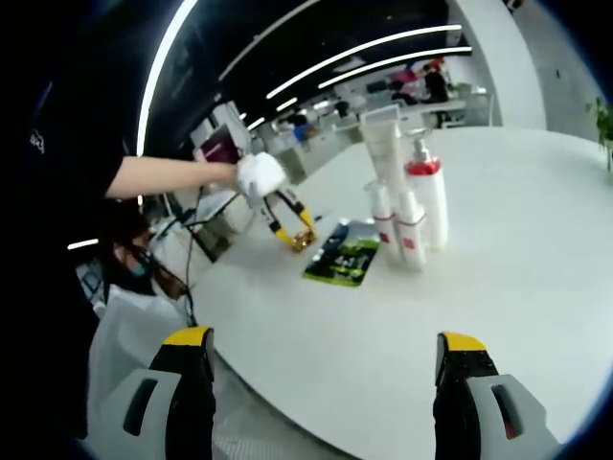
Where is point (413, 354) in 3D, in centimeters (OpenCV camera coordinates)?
(9.6, 11.5, 16.5)

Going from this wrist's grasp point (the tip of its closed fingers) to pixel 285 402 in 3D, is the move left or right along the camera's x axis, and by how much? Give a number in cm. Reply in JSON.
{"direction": "left", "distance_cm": 4.7}

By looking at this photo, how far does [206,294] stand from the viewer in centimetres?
43.4

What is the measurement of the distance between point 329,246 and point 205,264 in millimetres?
1679

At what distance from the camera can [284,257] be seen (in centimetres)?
41.5

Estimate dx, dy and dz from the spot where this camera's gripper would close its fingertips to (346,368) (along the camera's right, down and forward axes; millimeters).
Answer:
(18, 82, 57)

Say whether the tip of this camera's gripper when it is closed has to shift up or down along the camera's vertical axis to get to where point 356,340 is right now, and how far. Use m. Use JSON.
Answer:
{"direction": "down", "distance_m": 0.059}

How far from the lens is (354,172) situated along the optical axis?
2.184 ft

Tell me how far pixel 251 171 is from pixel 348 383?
308 millimetres

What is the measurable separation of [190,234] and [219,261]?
1.24m

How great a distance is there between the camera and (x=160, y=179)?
29.8 centimetres

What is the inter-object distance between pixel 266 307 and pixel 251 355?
0.09m

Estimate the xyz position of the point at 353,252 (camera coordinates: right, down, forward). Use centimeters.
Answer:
(5.9, 2.1, 33.2)

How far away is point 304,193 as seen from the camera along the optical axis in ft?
2.32

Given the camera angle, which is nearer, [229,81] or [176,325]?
[176,325]

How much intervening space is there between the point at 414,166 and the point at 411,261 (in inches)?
4.59

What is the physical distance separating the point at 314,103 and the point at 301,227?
4.14m

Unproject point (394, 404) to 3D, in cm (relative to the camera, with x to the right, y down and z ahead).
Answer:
(7.0, 15.1, 13.1)

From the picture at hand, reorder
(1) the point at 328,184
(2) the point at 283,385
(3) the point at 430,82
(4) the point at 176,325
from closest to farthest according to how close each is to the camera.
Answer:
(2) the point at 283,385
(4) the point at 176,325
(1) the point at 328,184
(3) the point at 430,82

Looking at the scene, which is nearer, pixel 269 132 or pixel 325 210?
pixel 325 210

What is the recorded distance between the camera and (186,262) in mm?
1566

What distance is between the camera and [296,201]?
40.0 centimetres

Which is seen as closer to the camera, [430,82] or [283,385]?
[283,385]

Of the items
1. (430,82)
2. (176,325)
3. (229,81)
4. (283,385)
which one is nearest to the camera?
(283,385)

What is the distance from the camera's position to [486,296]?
166 millimetres

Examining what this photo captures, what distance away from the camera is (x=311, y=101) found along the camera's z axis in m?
3.52

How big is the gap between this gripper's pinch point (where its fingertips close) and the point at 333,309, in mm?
137
